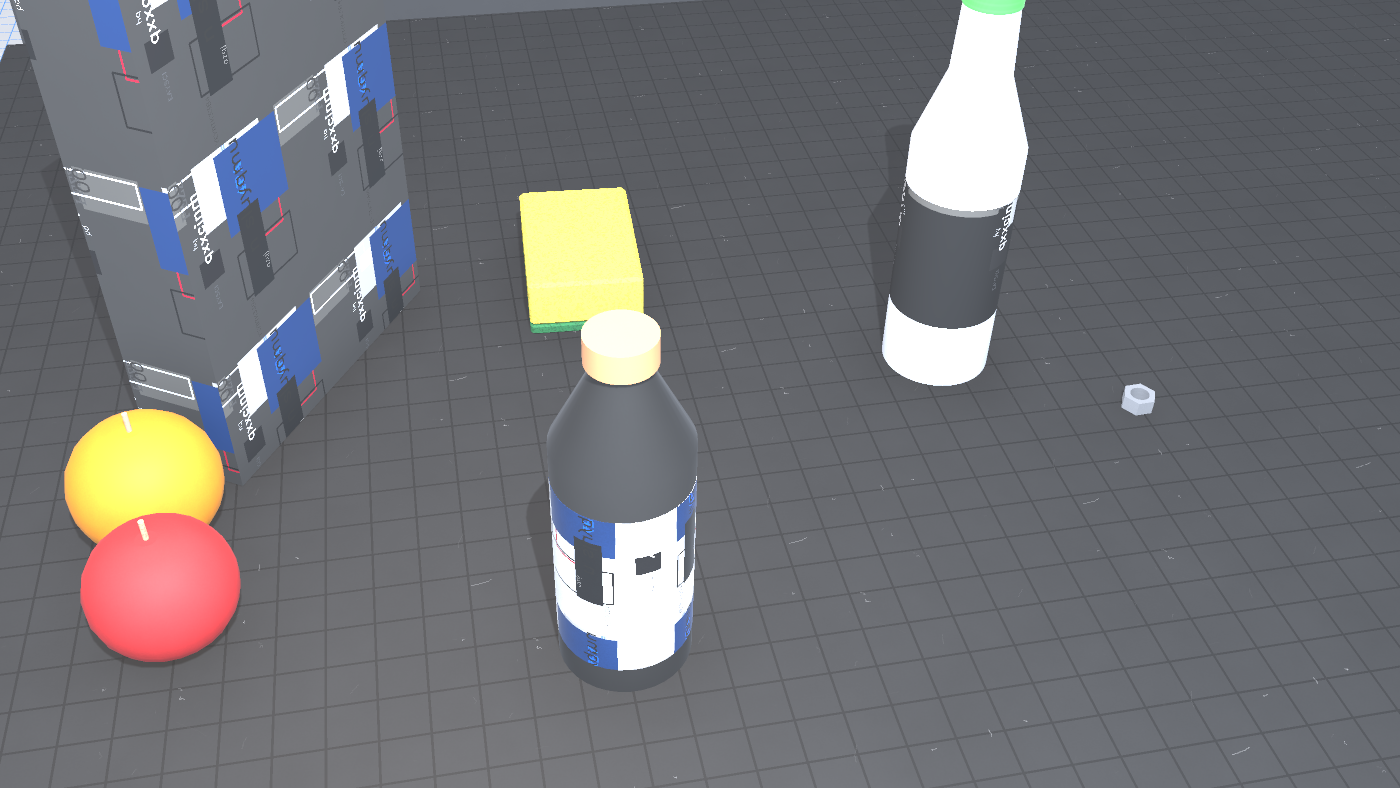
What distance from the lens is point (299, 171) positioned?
26.89 inches

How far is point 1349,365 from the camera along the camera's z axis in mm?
803

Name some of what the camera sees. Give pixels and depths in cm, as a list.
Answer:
- nut [1138, 399]: 76.1 cm

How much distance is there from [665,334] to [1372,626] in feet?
1.306

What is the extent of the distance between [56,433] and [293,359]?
134mm

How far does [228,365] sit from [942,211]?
362 mm

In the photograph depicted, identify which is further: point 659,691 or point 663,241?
point 663,241

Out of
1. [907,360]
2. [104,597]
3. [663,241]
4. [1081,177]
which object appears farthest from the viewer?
[1081,177]

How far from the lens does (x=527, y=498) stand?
27.64 inches

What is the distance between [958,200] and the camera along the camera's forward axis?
2.306 ft

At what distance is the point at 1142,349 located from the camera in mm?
810

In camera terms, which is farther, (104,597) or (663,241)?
(663,241)

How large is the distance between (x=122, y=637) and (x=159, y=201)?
7.32 inches

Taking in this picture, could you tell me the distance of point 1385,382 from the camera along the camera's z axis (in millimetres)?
792

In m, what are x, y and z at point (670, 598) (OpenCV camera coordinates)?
(-0.012, 0.086, 0.583)

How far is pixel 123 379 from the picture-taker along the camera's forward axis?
766 millimetres

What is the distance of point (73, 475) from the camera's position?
631 mm

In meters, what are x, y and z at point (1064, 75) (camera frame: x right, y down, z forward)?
(0.283, -0.247, 1.076)
